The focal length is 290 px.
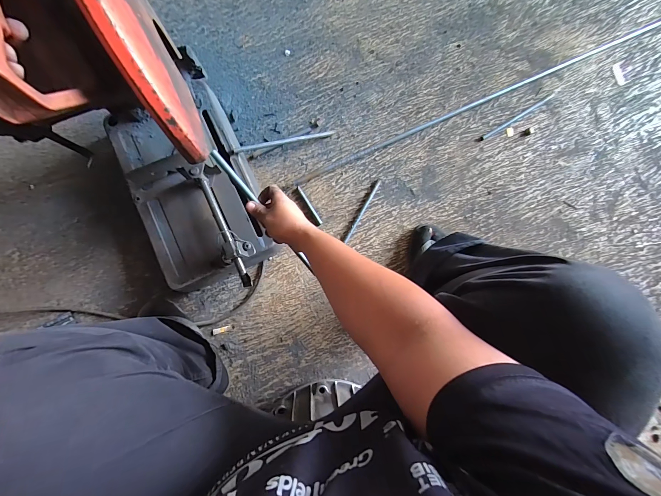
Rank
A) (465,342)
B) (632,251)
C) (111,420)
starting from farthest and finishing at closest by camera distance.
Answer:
(632,251) > (111,420) > (465,342)

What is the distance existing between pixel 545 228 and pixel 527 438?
736 mm

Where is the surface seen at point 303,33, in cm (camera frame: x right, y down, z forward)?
(-7.4, -58.8, 78.5)

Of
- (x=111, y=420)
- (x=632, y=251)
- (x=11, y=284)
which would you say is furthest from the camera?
(x=632, y=251)

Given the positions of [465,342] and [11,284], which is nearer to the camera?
[465,342]

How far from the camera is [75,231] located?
0.671m

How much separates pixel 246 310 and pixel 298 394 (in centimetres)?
22.1

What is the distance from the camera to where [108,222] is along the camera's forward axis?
67.0 cm

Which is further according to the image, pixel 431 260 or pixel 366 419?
pixel 431 260

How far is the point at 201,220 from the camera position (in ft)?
2.077

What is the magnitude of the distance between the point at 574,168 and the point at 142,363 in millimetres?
1025

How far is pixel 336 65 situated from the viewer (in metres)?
0.770

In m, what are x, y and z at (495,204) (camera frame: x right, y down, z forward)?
(0.423, -0.110, 0.733)

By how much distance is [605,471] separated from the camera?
13.7cm

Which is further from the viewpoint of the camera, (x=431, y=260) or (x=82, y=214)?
(x=82, y=214)

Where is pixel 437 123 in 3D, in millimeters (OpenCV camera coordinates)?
(282, -330, 758)

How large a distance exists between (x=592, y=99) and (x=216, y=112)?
39.68 inches

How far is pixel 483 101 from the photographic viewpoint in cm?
77.2

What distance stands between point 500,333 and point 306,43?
844 millimetres

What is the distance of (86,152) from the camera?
507mm

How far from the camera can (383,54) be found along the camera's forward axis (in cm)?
78.1

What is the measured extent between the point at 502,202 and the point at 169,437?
0.810m

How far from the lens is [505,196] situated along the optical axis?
0.737m
